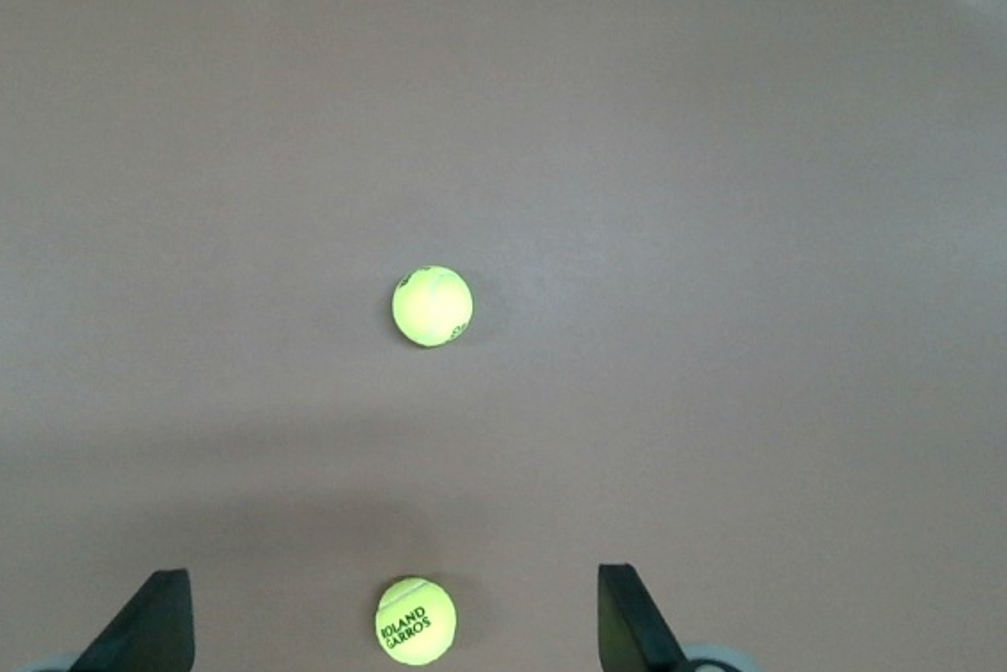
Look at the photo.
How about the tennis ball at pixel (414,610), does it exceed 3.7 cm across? Yes
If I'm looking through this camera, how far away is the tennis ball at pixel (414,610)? 56 cm
